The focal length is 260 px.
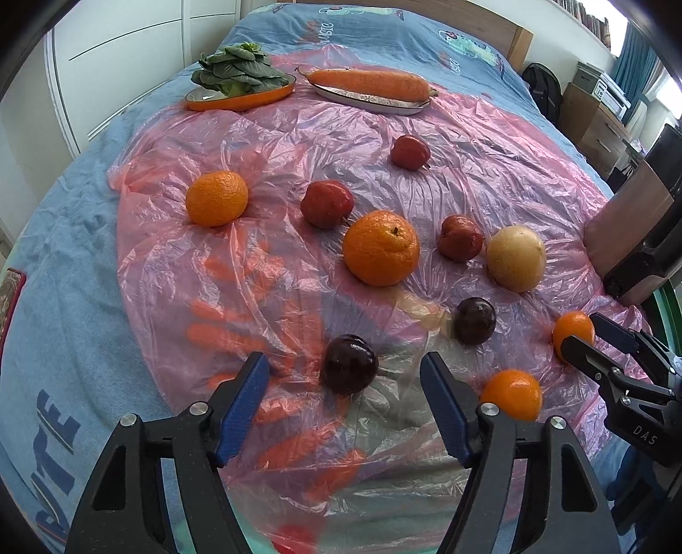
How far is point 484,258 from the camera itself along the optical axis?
178 mm

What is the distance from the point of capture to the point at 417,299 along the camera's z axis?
15.2 centimetres

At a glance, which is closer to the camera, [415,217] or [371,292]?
[371,292]

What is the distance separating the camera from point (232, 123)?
214mm

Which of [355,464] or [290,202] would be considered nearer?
[355,464]

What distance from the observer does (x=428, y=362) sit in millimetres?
101

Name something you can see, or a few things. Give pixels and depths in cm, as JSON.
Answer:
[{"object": "round dark purple plum", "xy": [350, 364], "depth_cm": 11.2}, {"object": "small round orange mandarin", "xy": [512, 394], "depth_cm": 10.6}, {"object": "crinkled pink plastic sheet", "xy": [264, 140], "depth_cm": 20.0}]

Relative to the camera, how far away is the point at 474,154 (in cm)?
24.4

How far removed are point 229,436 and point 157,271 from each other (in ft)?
0.34

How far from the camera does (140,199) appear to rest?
0.15 meters

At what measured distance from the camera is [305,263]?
0.489 ft

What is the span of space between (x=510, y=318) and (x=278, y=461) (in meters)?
0.16

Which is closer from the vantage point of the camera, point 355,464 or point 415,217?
point 355,464

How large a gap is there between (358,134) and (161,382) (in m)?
0.26

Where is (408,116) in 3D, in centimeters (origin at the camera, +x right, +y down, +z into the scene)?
(8.9, -23.1, 29.0)

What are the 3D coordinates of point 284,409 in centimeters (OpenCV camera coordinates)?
(-2.7, 5.6, 10.9)

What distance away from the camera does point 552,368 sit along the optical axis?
0.435 feet

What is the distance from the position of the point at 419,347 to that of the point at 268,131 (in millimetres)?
227
